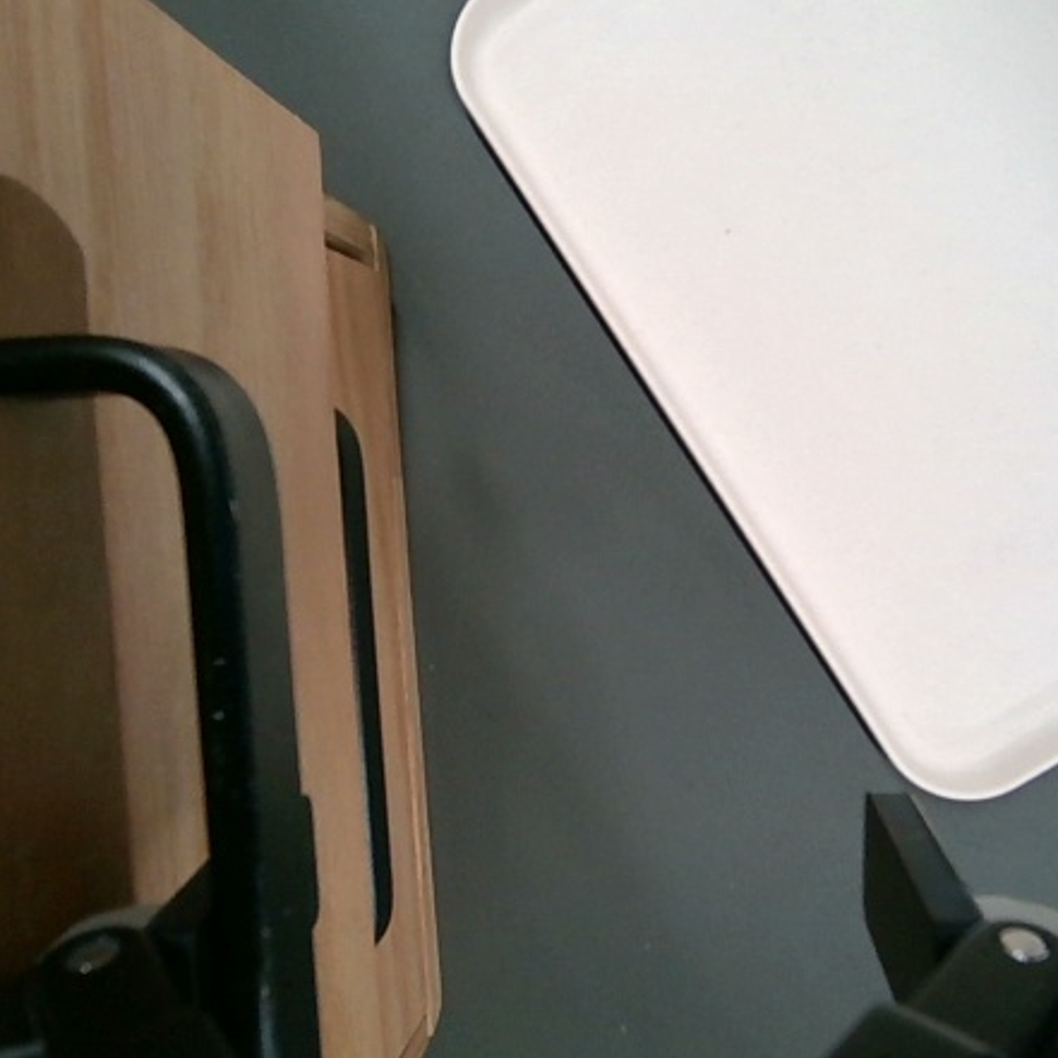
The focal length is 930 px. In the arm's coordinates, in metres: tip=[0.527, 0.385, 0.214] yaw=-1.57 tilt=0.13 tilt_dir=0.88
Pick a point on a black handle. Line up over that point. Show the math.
Black handle: at (257, 941)
Spot straight below the gripper: (678, 597)
Gap right in the image ≈ -0.035 m
Gap up in the image ≈ -0.002 m
Image right, in the arm's axes = (cos(yaw), sin(yaw)) = (cos(-1.57), sin(-1.57)) = (0.001, -1.000)
Image up, in the arm's axes = (-sin(yaw), cos(yaw)) = (1.000, 0.001)
Move = gap right × image right + gap up × image up = -0.035 × (0.001, -1.000) + (-0.002) × (1.000, 0.001) = (-0.002, 0.035) m
Target = tip + move = (0.527, 0.385) + (-0.002, 0.035) = (0.525, 0.420) m
Length of the move = √((-0.002)² + 0.035²) = 0.035 m
Lined up before moving (within 0.02 m)? 0.035 ≥ 0.02, so no
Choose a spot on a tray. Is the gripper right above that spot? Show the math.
Tray: at (977, 229)
Spot straight below the gripper: (678, 597)
Gap right in the image ≈ 0.120 m
Gap up in the image ≈ 0.144 m
Image right, in the arm's axes = (cos(yaw), sin(yaw)) = (cos(-1.57), sin(-1.57)) = (0.001, -1.000)
Image up, in the arm's axes = (-sin(yaw), cos(yaw)) = (1.000, 0.001)
Move = gap right × image right + gap up × image up = 0.120 × (0.001, -1.000) + 0.144 × (1.000, 0.001) = (0.144, -0.120) m
Target = tip + move = (0.527, 0.385) + (0.144, -0.120) = (0.671, 0.265) m
Length of the move = √(0.144² + (-0.120)²) = 0.187 m
Lined up (within 0.02 m)? 0.187 ≥ 0.02, so no
